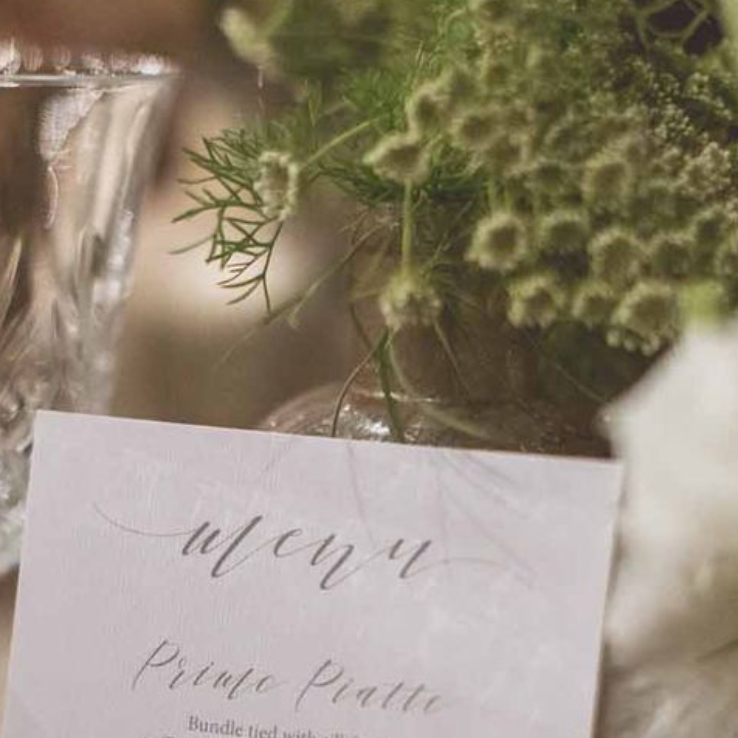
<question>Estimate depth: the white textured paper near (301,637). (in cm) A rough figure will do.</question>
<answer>39</answer>
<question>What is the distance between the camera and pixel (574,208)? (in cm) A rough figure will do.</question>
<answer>38</answer>
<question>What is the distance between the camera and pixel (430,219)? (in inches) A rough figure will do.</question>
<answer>16</answer>
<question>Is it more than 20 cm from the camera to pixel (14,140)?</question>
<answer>Yes</answer>
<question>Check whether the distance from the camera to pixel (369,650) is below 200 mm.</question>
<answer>No</answer>
